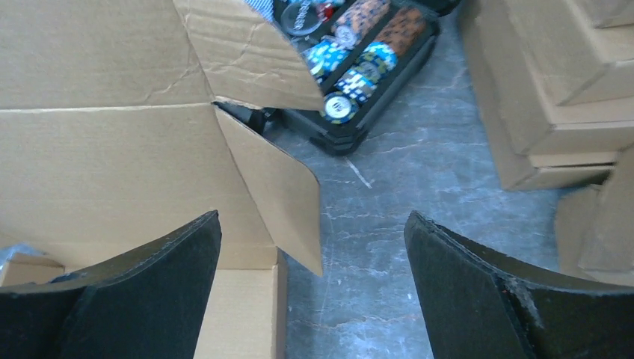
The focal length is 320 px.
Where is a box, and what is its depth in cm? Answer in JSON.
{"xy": [586, 127], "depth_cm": 26.5}
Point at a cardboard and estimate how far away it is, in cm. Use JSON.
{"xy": [584, 54], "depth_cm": 24.1}
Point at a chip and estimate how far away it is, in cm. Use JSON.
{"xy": [339, 111], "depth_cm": 35.2}
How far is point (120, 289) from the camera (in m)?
0.07
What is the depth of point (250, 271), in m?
0.35
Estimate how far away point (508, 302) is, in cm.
6.9
